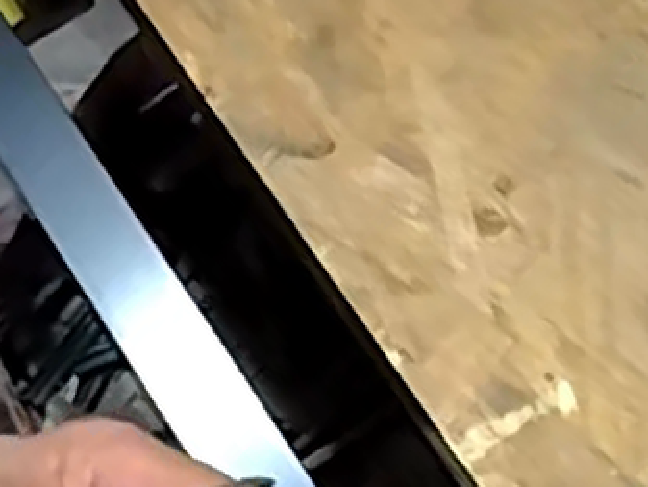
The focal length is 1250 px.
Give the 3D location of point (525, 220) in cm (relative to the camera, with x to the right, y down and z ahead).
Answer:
(9.2, -1.1, 57.6)

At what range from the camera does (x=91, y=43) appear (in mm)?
1269

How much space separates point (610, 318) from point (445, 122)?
11.7cm

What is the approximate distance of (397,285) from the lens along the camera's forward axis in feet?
1.849

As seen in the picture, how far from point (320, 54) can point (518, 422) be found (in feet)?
0.631

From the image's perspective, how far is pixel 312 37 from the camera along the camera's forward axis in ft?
1.946

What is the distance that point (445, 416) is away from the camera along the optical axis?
54.3cm

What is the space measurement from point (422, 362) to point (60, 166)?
0.600ft

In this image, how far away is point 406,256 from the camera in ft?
1.861

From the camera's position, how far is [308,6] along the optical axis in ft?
1.959

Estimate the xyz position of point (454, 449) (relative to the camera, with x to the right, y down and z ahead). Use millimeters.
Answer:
(56, 88, 540)

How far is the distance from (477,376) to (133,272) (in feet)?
0.516

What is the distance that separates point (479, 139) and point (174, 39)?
15.2 centimetres

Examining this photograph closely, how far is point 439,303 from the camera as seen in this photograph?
1.847ft

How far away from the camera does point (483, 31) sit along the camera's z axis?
1.998 feet

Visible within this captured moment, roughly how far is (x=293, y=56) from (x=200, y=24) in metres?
0.047

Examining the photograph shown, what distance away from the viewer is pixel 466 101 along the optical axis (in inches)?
23.44

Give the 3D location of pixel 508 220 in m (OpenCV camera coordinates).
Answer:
(0.084, -0.011, 0.574)
